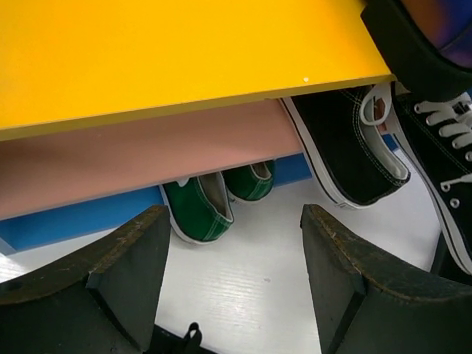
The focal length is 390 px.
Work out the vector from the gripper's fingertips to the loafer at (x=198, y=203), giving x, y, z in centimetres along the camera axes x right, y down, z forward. -5.0, 2.0, 27.0
